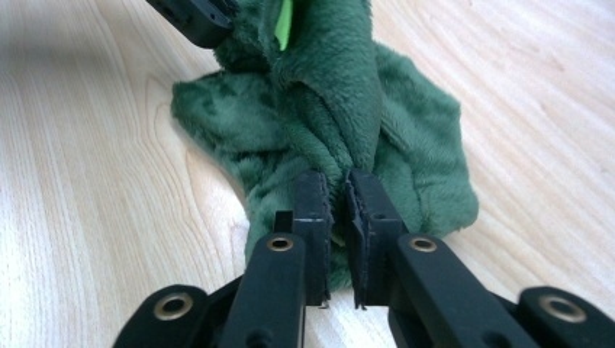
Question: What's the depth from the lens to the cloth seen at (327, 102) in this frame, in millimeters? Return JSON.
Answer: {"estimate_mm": 105}

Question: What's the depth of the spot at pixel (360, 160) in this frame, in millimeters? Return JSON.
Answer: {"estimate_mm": 110}

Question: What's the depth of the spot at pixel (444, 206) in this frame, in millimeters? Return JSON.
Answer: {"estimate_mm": 120}

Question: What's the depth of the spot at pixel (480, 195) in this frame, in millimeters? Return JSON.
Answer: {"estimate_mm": 182}

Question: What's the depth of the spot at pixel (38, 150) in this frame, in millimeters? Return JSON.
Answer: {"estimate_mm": 176}

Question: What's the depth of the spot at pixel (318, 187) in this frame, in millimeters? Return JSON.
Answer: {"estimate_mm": 95}

